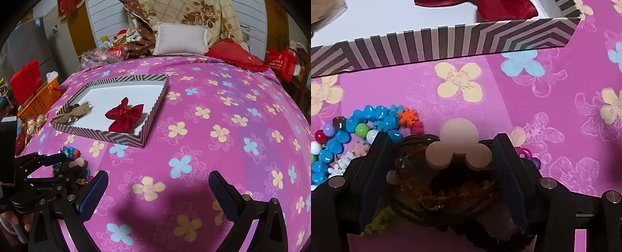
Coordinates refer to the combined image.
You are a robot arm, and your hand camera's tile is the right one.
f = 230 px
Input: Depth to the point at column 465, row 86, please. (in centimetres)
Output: Roughly 16.4 centimetres.
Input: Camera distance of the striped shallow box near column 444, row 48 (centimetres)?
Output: I'd say 15.6 centimetres.
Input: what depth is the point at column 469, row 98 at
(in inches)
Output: 6.4 inches or so.
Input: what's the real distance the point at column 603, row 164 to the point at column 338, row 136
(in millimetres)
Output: approx 183 millimetres
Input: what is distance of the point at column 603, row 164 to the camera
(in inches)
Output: About 5.9 inches.
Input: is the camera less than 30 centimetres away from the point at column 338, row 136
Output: yes
